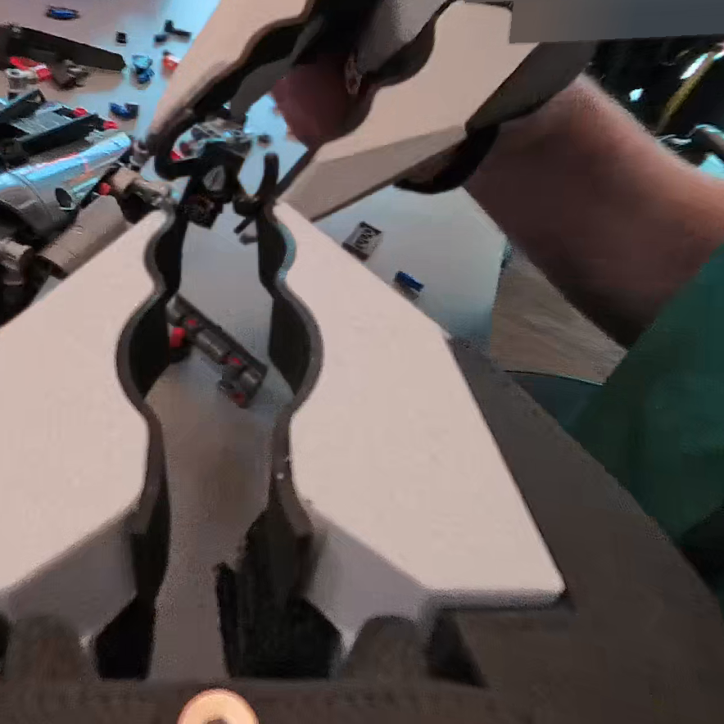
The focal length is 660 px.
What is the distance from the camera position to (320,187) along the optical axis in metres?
0.156

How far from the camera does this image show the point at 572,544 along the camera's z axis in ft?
0.249

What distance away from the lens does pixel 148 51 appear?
0.442 meters

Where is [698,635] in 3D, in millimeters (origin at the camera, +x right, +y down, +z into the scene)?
(28, 23, 71)

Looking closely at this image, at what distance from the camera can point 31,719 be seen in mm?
50

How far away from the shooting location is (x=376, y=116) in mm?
161

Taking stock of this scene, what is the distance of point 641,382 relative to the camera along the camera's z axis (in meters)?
0.267

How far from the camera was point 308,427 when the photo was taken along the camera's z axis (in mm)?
82

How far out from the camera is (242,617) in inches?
7.77

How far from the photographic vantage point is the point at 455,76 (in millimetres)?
172

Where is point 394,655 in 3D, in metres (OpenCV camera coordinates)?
(0.002, 0.025, 0.063)
